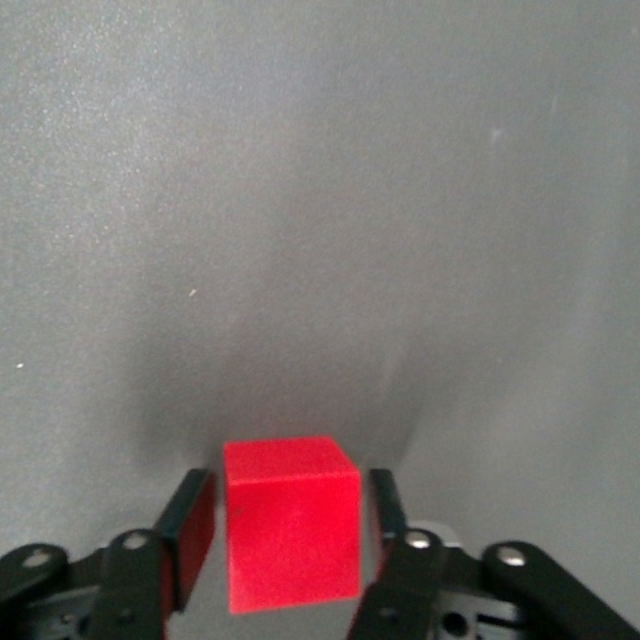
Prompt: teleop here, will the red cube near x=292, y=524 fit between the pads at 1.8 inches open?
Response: Yes

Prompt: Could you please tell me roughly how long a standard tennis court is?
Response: A standard tennis court is about 23.8 metres (78 feet) long.

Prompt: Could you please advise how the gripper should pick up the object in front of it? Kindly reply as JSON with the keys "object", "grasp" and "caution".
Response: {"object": "red cube", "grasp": "close the two fingers evenly on opposite side faces", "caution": "keep the fingers centred and grip gently so it does not twist or slip"}

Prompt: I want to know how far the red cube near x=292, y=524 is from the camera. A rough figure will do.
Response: Maybe 5 inches.

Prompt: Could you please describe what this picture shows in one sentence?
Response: A black two-fingered gripper is positioned around a red cube on a plain grey surface.

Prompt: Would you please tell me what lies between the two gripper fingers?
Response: A red cube is between the two gripper fingers.

